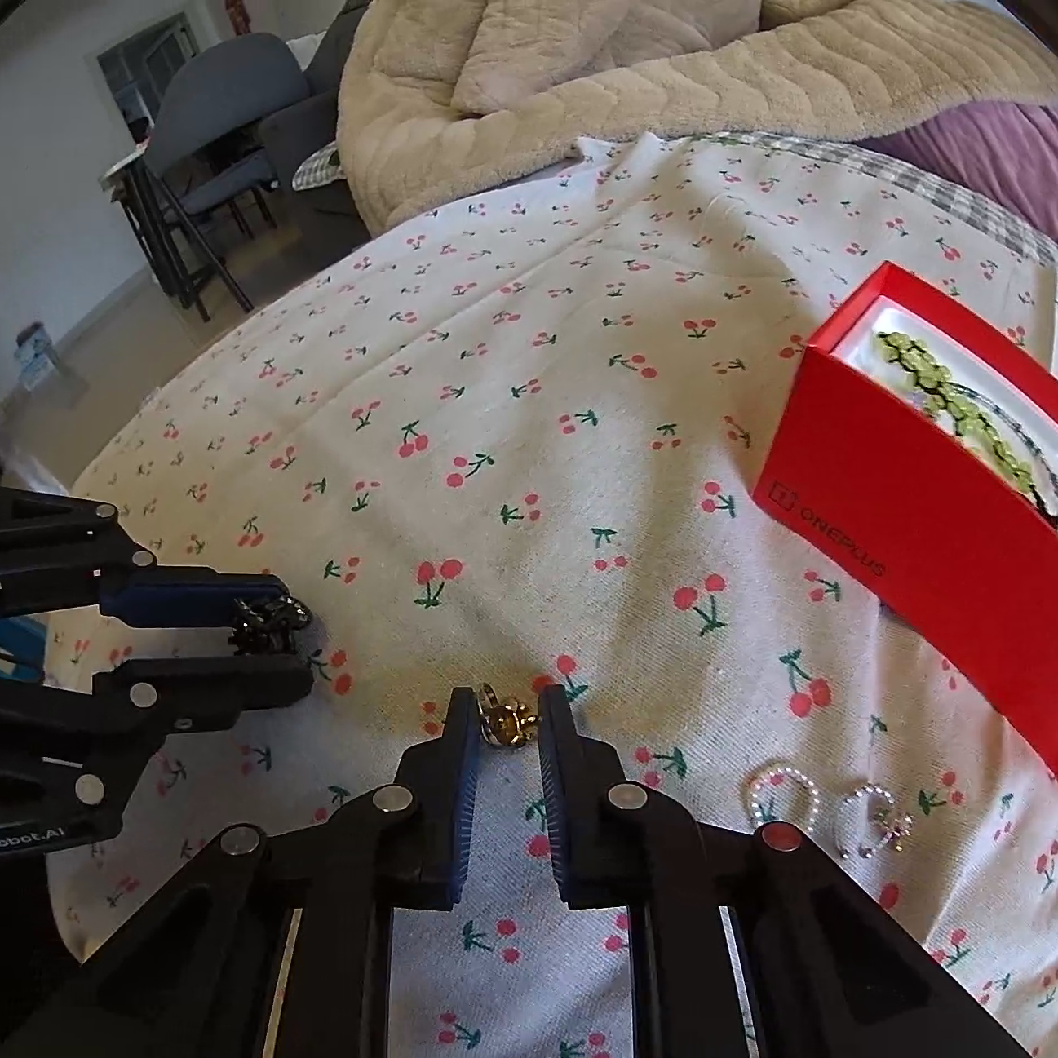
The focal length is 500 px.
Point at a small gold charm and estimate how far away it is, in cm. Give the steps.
Location: (510, 723)
Opposite edges: (491, 744), (514, 698)
Size in the image = √((514 − 491)² + (744 − 698)²) = 51 px
Physical size ≈ 1.3 cm
Distance = focal length × physical size ÷ size in the image = 500 × 1.3 ÷ 51 = 12.7 cm
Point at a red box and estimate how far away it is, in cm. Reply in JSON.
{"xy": [859, 473], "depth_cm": 9.9}
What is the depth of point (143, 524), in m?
0.223
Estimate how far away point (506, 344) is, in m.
0.205
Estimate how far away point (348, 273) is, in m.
0.315
